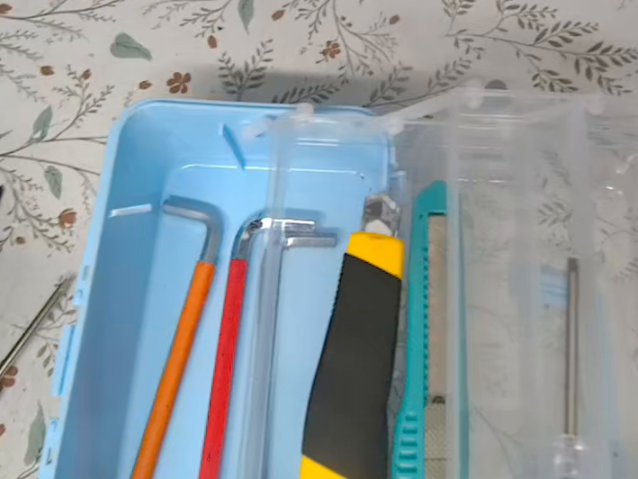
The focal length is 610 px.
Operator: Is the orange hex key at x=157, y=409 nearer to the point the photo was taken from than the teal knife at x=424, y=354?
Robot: No
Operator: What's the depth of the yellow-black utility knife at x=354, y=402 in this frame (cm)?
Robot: 27.6 centimetres
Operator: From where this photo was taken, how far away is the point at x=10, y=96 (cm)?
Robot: 43.9 centimetres
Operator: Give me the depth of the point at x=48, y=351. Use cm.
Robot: 39.3 centimetres
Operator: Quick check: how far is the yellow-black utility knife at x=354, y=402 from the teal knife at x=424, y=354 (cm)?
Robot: 3.8 centimetres
